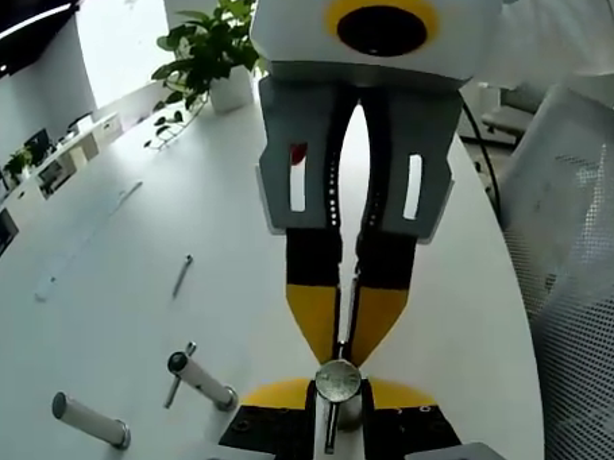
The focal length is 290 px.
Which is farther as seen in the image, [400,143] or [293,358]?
[293,358]

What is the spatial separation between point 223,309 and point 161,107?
0.720m

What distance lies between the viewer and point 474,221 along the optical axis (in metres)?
0.257

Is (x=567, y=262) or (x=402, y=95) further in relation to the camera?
(x=567, y=262)

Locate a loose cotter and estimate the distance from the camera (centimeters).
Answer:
[182, 274], 26.5 centimeters

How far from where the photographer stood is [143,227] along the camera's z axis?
0.354 meters

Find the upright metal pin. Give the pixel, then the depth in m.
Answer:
(339, 381), 0.108 m

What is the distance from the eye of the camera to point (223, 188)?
0.388 meters

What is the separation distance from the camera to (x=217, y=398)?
148 mm

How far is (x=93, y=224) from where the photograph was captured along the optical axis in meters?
0.407

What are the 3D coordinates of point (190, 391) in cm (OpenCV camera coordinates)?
(-8.7, 11.4, 17.1)

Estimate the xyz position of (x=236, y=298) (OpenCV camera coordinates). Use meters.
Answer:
(-0.060, 0.057, 0.232)

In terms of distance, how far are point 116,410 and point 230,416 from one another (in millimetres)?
108

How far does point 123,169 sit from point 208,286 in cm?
54.8

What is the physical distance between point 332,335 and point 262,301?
12.2 centimetres

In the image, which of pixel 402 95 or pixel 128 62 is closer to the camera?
pixel 402 95

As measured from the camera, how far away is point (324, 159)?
0.107 meters

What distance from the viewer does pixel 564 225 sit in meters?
0.178

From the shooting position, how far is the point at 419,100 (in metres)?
0.097

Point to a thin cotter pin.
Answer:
(331, 430)
